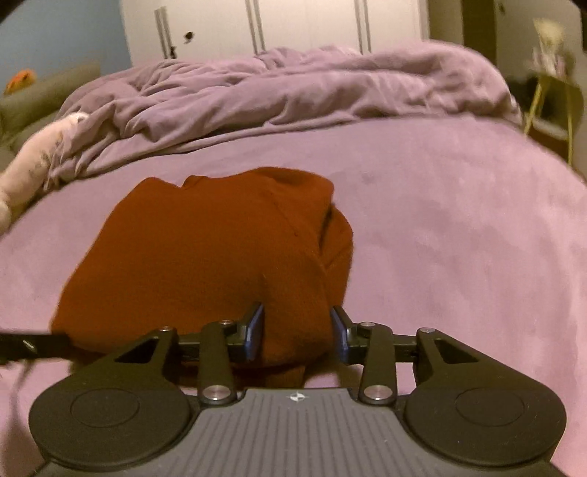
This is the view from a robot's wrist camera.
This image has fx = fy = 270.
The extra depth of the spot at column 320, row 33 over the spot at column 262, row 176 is 127.0 centimetres.
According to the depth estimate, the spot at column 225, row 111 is 52.6 centimetres from the camera.
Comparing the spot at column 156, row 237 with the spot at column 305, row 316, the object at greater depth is the spot at column 156, row 237.
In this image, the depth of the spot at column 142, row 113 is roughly 57.3 centimetres.
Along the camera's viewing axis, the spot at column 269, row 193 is 22.1 centimetres out.
